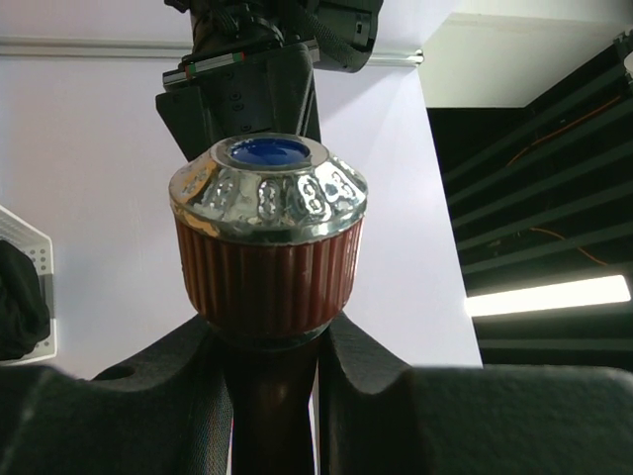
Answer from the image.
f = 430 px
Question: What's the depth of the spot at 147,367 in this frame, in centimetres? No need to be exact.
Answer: 7 centimetres.

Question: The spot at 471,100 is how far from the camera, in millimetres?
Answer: Somewhere near 1974 millimetres.

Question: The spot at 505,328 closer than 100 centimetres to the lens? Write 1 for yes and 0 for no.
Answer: 0

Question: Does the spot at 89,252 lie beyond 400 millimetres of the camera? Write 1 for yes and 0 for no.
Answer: 1

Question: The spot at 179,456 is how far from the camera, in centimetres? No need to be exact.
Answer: Depth: 6 centimetres.

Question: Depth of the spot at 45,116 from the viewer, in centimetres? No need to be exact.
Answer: Estimated at 79 centimetres.

